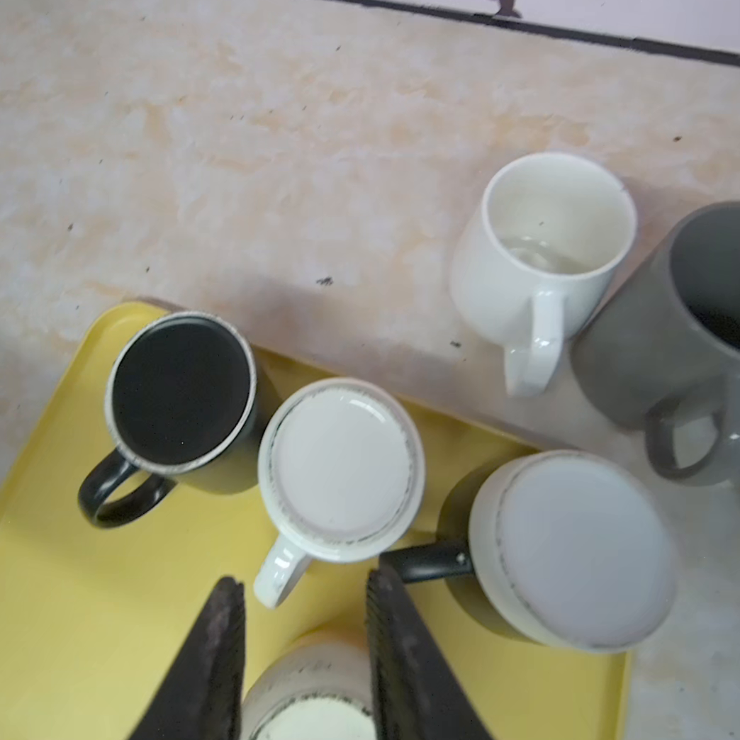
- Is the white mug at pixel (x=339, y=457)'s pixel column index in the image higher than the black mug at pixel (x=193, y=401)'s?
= yes
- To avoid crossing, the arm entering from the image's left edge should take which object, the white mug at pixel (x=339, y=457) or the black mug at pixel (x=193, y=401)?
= the black mug
